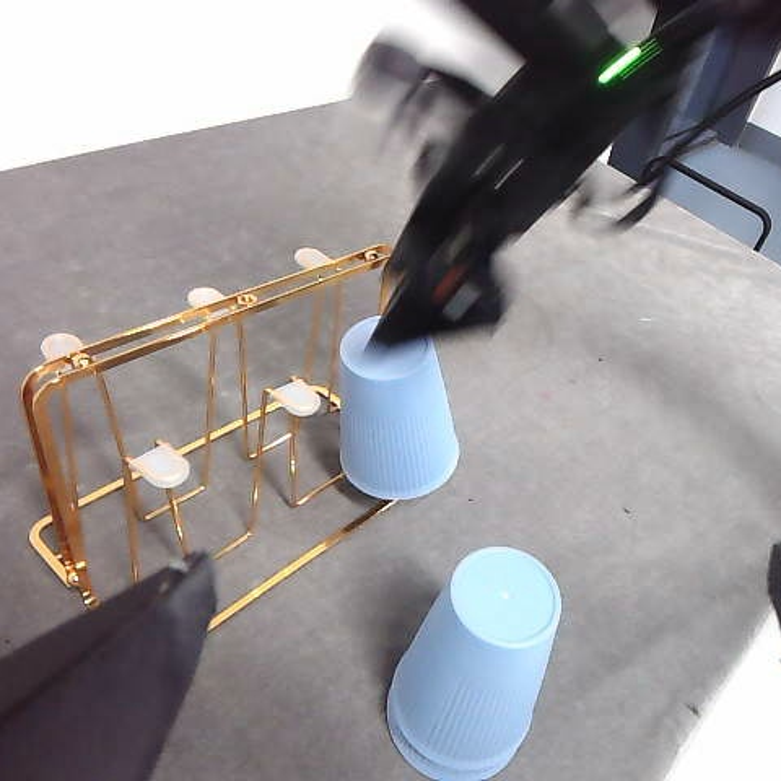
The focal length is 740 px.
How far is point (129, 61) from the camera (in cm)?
76.0
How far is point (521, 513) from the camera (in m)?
0.575
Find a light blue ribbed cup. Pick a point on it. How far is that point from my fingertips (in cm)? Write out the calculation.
Where the fingertips would meet: at (499, 568), depth ≈ 12.3 cm
Light blue ribbed cup: at (469, 674), depth ≈ 36.5 cm
Ahead = object depth - fingertip depth = 36.5 - 12.3 = 24.2 cm
Right of the fingertips ≈ -1.3 cm
Down from the fingertips ≈ 11.0 cm
Total distance = sqrt(ahead^2 + right^2 + down^2) = sqrt(24.2^2 + (-1.3)^2 + 11.0^2) = 26.6 cm
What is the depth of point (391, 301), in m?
0.421
